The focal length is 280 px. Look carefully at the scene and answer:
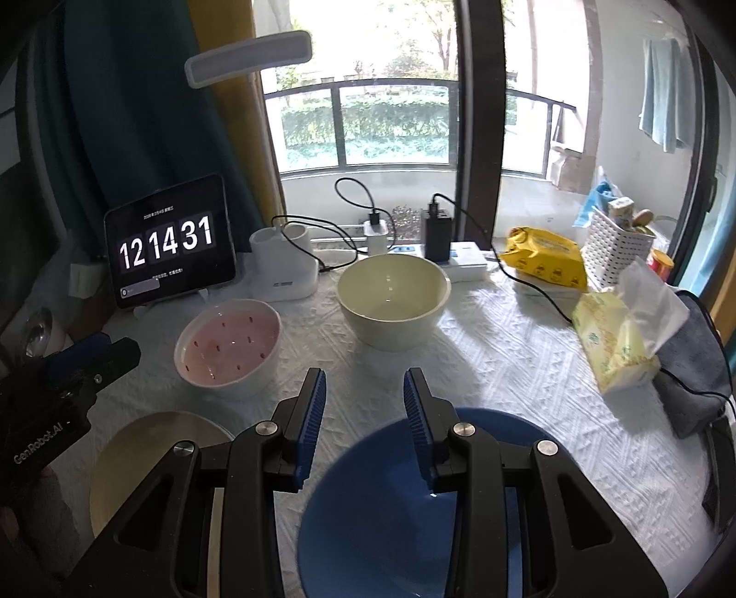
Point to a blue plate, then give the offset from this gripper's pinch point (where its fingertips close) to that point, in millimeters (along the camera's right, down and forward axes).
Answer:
(382, 515), offset (11, 103, 16)

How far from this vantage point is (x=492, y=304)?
1.132 ft

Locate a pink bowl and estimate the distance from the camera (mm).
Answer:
[230, 345], 303 mm

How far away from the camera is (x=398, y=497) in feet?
0.507

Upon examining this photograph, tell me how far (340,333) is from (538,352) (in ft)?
0.771

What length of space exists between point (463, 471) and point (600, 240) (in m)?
0.453

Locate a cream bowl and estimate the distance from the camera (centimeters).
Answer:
(391, 295), 34.2 centimeters

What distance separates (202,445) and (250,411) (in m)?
0.064

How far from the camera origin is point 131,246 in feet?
1.134

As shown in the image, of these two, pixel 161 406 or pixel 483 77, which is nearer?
pixel 161 406

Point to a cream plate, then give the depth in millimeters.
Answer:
(152, 451), 196 millimeters

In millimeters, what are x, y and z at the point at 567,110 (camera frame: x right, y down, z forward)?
(1464, -1365, 1282)

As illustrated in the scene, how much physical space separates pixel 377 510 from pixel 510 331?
252mm

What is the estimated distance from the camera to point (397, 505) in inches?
6.03

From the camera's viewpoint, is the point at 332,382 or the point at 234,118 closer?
the point at 332,382

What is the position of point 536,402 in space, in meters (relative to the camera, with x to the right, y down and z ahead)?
(0.171, 0.101, 0.231)

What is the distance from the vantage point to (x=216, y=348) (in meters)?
0.294

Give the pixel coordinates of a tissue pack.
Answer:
[617, 341]

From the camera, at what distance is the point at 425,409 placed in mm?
88

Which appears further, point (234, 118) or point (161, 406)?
point (234, 118)

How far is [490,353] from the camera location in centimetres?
28.7

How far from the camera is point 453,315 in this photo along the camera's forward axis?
33.7 centimetres
